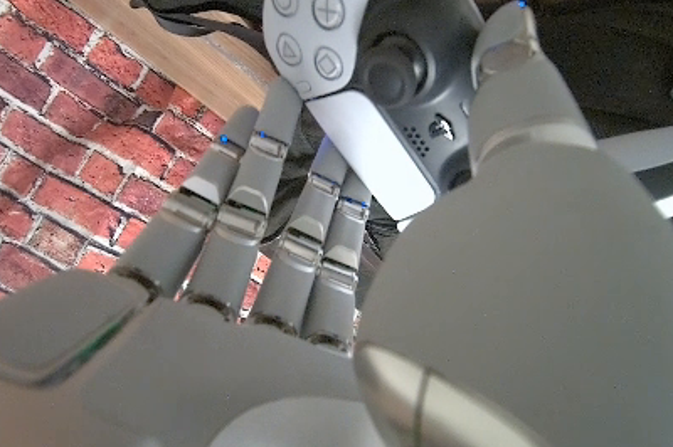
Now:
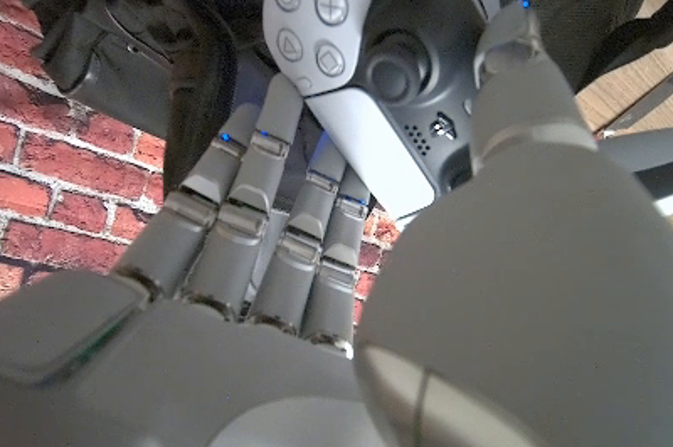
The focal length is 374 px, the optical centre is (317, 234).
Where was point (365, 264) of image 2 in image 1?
hidden
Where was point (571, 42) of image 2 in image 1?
out of view
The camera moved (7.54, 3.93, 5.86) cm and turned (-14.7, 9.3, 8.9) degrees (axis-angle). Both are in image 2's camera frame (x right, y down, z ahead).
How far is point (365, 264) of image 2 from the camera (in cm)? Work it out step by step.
In image 1: hidden, so can't triangulate
Depth by eye ≈ 95.9 cm
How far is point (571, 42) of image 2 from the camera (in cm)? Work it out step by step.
In image 1: out of view, so can't triangulate
Depth by eye ≈ 22.4 cm
